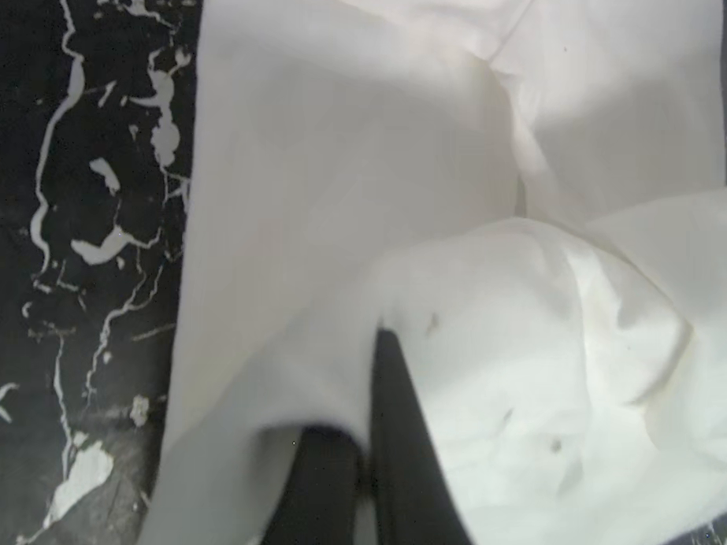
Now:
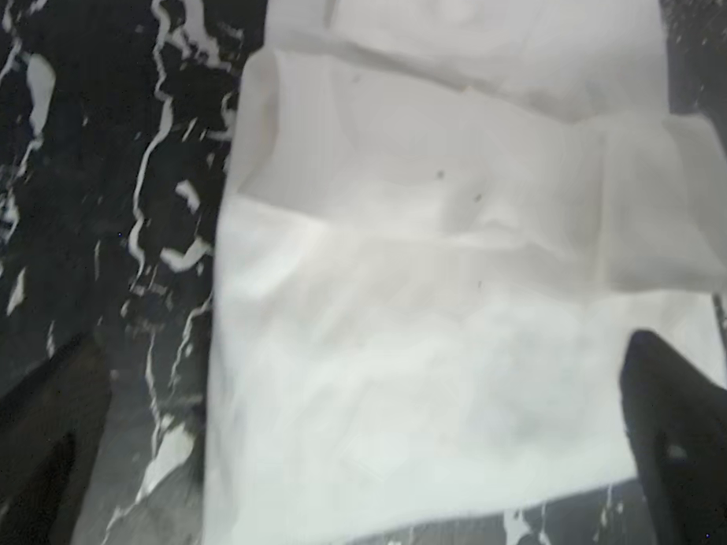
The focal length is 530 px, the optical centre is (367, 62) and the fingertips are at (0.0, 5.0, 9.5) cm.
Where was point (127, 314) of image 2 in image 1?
[30, 316]
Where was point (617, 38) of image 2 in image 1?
out of view
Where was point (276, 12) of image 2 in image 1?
out of view
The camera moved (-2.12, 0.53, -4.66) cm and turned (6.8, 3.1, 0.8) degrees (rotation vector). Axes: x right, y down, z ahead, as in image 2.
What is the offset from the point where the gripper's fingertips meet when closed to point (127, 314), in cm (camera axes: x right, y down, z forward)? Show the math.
Same point in image 1: (30, 316)
Lens distortion: small
Without the rotation = (30, 316) rotated by (-6.8, -3.1, -0.8) degrees = (-33, 416)
Shift in x = -33 - 127 = -160 px
Pixels from centre = -33 - 367 = -400 px
Depth = (focal length × move right - pixels from centre × move ahead) / shift = (530 × (-2.12) - (-400) × (-4.66)) / (-160) = (-1123.6 - 1864) / (-160) = -2987.6 / (-160) = 18.7 cm
Right of the camera ≈ -8.4 cm
Down from the camera ≈ 8.3 cm
Offset = (right, down, depth) - fingertips = (-8.4, 8.3, 18.7) - (0.0, 5.0, 9.5) = (-8.4, 3.3, 9.2) cm
Between the fingers? no
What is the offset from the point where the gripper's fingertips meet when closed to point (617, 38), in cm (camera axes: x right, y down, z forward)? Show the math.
Same point in image 1: out of view, so can't triangulate
Estimated depth ≈ 28.8 cm
Right of the camera = (x - centre x) × depth / focal length = (617 - 367) × 28.8 / 530 = 13.6 cm
Down from the camera = (y - centre y) × depth / focal length = (38 - 62) × 28.8 / 530 = -1.3 cm
Offset = (right, down, depth) - fingertips = (13.6, -1.3, 28.8) - (0.0, 5.0, 9.5) = (13.6, -6.3, 19.3) cm
Between the fingers? no
